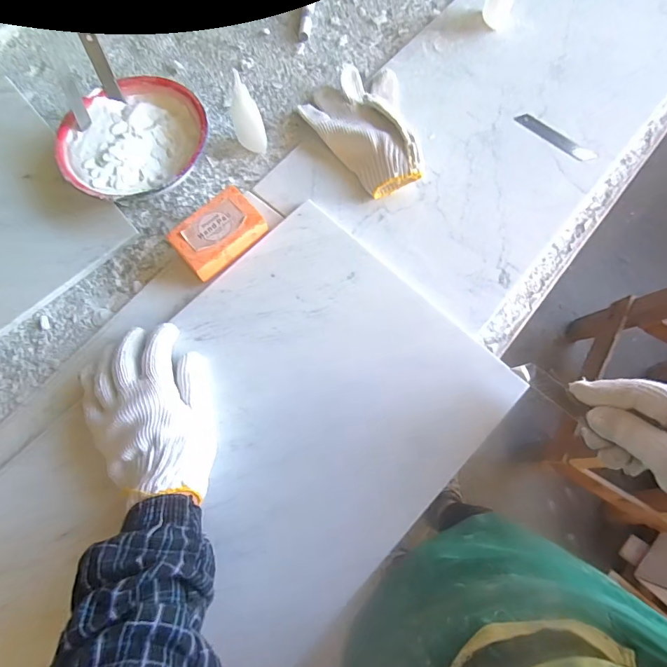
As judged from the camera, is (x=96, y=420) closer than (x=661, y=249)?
Yes

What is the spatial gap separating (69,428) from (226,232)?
246 millimetres

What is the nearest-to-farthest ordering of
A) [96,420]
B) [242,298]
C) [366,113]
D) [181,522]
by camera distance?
1. [181,522]
2. [96,420]
3. [242,298]
4. [366,113]

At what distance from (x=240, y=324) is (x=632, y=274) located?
53.11 inches

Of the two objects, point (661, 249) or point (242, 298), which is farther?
point (661, 249)

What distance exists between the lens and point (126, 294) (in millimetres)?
453

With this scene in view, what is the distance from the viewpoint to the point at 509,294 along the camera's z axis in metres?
0.444

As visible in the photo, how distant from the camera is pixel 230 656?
0.328 meters

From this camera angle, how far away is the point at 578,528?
41.97 inches

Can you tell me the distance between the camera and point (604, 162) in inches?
18.98

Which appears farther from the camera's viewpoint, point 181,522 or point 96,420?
point 96,420

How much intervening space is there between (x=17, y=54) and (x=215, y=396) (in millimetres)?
556

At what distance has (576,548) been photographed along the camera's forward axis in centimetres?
106.0

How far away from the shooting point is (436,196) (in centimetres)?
47.1

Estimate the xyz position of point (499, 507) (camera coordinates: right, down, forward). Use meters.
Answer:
(0.421, 0.440, 1.043)

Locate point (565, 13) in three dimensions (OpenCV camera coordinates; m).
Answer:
(0.306, -0.423, 0.545)

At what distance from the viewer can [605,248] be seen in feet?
4.231

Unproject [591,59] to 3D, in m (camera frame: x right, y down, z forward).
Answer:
(0.330, -0.351, 0.527)

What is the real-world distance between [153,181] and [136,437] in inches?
11.19

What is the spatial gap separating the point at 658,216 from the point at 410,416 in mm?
1451

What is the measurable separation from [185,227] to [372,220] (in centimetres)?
20.2

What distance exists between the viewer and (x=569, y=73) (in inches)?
20.39

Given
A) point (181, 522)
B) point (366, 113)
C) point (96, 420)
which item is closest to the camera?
point (181, 522)
